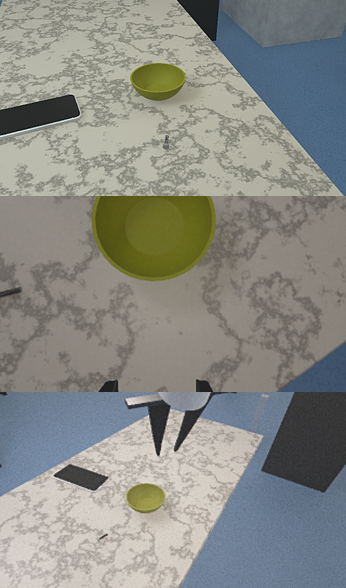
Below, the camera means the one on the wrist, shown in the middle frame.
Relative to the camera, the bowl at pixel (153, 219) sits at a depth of 37cm.
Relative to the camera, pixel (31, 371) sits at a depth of 37cm.
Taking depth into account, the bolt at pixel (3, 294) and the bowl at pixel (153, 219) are 14cm apart.
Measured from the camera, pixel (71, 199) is 38cm away.
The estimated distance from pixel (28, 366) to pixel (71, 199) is 15cm.
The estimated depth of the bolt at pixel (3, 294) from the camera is 37cm.
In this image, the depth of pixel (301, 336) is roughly 38cm.
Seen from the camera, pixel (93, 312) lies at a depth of 37cm.
